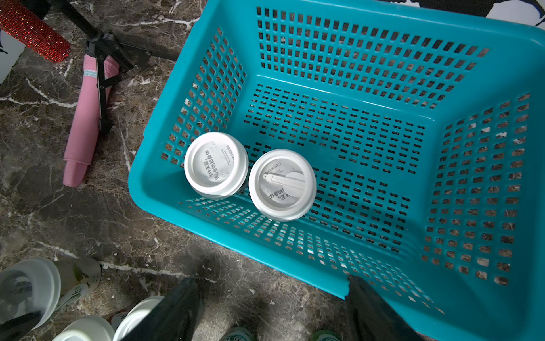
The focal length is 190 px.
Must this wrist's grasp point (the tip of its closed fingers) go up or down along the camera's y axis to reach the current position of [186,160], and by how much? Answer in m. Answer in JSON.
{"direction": "up", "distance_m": 0.065}

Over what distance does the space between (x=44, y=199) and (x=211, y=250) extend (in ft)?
0.993

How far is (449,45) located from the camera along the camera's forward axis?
0.199 meters

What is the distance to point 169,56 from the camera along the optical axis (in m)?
0.317

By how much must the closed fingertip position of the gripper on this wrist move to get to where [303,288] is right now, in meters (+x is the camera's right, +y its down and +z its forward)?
(0.042, 0.085, 0.151)

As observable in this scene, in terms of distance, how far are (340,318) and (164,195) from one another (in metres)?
0.246

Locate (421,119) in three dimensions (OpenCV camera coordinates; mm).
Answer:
(213, -73, 268)

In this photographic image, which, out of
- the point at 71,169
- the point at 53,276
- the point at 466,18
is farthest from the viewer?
the point at 71,169

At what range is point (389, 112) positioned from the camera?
0.904 ft

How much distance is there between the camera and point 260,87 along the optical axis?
309 millimetres

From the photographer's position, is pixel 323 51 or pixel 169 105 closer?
pixel 169 105

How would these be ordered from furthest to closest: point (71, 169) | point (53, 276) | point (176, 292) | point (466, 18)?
point (71, 169), point (53, 276), point (466, 18), point (176, 292)

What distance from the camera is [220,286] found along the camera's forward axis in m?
0.258

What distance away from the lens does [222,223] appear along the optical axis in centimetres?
17.9

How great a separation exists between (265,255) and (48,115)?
0.481 metres

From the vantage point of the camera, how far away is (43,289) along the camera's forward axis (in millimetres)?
205

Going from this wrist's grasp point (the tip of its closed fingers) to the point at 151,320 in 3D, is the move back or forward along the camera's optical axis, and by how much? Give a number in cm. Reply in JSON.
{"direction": "back", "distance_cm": 2.9}

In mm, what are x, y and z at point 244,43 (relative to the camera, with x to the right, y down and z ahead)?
(-35, -173, 269)

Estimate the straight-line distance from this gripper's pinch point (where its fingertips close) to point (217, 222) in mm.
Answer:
96

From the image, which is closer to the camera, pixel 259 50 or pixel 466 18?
pixel 466 18

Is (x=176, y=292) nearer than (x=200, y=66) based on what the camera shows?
Yes

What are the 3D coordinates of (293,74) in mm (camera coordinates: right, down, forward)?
(37, -142, 291)

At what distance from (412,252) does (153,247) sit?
348 mm

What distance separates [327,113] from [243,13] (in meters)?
0.165

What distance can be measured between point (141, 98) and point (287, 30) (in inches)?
10.64

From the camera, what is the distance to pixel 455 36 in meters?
0.187

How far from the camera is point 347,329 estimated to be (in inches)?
9.10
